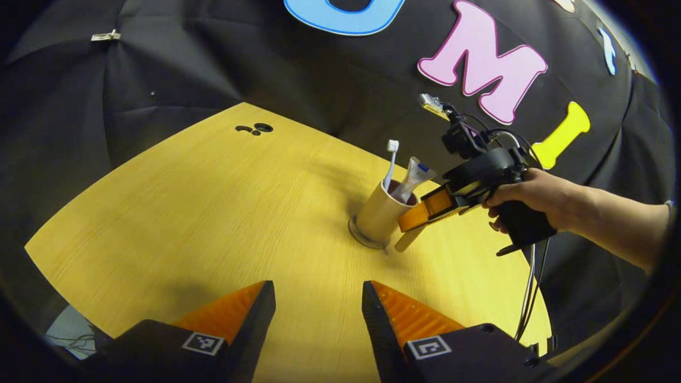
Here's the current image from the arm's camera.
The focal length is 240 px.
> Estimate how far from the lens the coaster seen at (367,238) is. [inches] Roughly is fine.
About 16 in from the camera.
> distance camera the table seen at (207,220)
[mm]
Approximately 301 mm.
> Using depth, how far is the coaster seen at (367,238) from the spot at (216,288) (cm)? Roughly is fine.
approx 27 cm
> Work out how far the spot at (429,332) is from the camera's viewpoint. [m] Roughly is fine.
The spot at (429,332) sits about 0.09 m away.
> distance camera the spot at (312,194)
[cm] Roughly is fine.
That's 46 cm.
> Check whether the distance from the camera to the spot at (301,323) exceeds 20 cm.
Yes.
